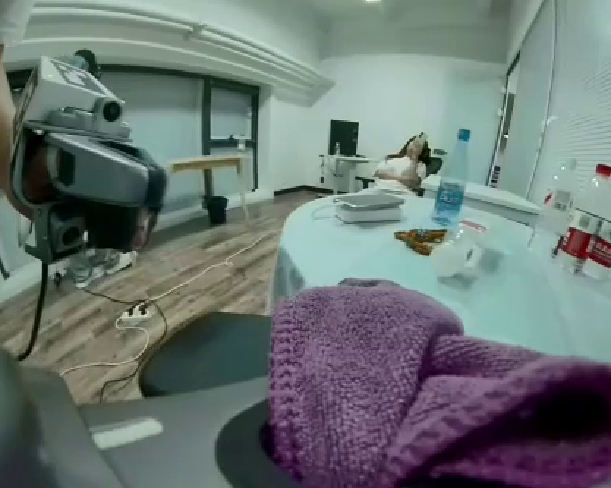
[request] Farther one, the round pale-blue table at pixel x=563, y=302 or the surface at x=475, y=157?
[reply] The surface at x=475, y=157 is the farther one.
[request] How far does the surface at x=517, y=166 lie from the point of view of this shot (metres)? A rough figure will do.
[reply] It's roughly 1.22m from the lens.
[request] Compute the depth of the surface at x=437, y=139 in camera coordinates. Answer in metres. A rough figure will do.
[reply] The surface at x=437, y=139 sits about 2.81m away.
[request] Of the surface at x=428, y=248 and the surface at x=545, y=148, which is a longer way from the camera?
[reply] Farther: the surface at x=545, y=148
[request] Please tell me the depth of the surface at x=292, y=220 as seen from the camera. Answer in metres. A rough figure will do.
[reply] Close to 0.45m.
